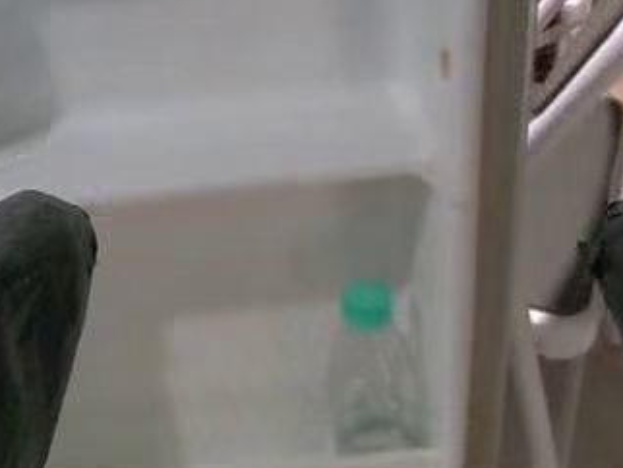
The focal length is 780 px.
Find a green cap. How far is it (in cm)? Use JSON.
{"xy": [364, 296], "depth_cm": 49.2}
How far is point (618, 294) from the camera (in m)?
0.096
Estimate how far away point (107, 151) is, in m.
0.420
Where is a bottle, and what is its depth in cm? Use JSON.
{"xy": [372, 370], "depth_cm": 56.2}
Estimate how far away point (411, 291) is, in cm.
49.2
